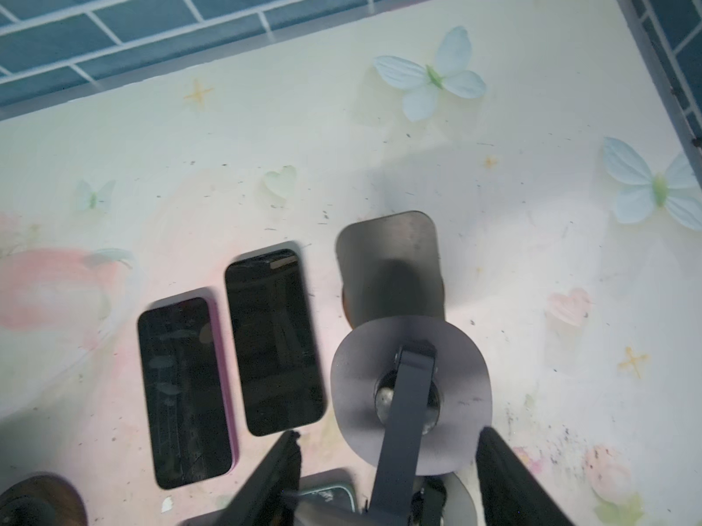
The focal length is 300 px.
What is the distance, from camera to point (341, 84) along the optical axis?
12.91 inches

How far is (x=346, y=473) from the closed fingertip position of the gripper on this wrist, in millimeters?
196

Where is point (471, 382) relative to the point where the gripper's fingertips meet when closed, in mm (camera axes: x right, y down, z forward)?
(45, -4, 35)

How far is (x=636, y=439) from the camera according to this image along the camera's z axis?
8.57 inches

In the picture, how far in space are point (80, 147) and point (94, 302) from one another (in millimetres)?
162

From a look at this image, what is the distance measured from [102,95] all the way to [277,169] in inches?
8.67

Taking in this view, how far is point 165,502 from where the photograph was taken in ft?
0.89

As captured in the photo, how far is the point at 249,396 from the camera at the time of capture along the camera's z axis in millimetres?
272

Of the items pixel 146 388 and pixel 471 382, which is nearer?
pixel 471 382

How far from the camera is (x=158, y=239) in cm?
32.3

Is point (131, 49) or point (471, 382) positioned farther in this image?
point (131, 49)

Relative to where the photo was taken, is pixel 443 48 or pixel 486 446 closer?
pixel 486 446

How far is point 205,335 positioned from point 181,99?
242mm

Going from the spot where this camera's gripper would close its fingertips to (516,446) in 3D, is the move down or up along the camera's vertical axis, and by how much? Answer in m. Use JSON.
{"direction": "down", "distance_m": 0.091}

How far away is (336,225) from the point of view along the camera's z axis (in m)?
0.30

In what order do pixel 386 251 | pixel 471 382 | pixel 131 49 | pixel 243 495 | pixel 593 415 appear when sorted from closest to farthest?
pixel 243 495 < pixel 471 382 < pixel 386 251 < pixel 593 415 < pixel 131 49

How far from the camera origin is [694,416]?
214 millimetres

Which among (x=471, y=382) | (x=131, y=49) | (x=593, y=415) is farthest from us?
(x=131, y=49)

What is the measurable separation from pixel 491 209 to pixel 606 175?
0.382 ft

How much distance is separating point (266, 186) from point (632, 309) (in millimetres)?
363

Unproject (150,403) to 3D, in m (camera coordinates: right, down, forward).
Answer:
(-0.177, 0.119, 0.284)

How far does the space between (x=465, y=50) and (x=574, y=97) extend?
121mm

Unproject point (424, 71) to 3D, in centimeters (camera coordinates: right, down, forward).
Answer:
(8.0, -19.0, 31.6)

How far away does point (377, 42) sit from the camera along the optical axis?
332mm

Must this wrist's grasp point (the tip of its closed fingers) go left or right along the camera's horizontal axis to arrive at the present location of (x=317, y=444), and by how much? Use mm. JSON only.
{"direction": "left", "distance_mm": 38}

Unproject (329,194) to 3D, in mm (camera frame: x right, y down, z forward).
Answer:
(-19, -63, 304)

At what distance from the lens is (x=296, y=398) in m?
0.26
